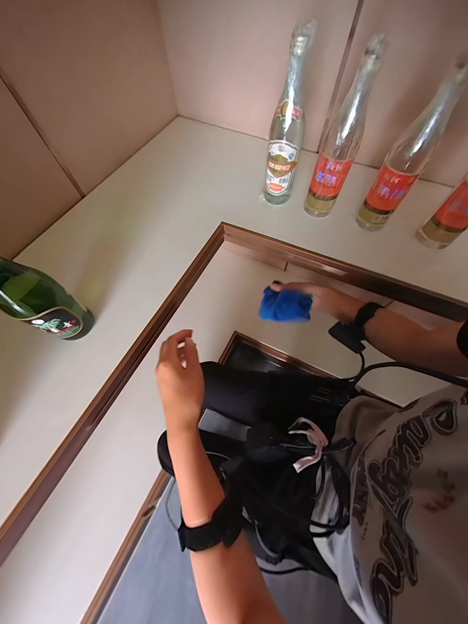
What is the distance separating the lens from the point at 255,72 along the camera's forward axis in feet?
1.553

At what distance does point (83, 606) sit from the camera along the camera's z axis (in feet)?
2.718

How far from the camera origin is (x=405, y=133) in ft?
1.273

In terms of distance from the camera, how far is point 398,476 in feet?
0.739

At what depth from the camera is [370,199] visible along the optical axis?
1.558 ft

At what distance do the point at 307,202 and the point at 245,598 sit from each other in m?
0.641

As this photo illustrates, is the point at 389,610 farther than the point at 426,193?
No

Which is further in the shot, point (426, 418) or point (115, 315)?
point (115, 315)

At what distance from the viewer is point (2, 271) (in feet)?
0.906

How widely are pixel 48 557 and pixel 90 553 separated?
134 millimetres

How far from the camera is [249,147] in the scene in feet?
2.421

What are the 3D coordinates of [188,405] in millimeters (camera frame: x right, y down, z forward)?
(-55, 115, 282)

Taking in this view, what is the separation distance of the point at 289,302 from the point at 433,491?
1.287 feet

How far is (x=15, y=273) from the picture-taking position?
0.291 metres

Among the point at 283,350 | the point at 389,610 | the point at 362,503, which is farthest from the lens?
the point at 283,350

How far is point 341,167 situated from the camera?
43.6 cm

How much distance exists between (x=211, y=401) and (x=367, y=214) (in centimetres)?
55.2

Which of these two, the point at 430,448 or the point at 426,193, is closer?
the point at 430,448

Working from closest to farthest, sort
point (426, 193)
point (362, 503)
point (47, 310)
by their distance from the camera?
point (362, 503)
point (47, 310)
point (426, 193)

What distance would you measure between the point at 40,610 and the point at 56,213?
1.281 metres

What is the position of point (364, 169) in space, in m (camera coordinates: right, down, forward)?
(0.356, -0.388, 0.626)

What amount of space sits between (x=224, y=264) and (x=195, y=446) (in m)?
0.615

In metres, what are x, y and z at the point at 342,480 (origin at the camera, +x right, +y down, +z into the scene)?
(0.158, 0.245, 0.335)
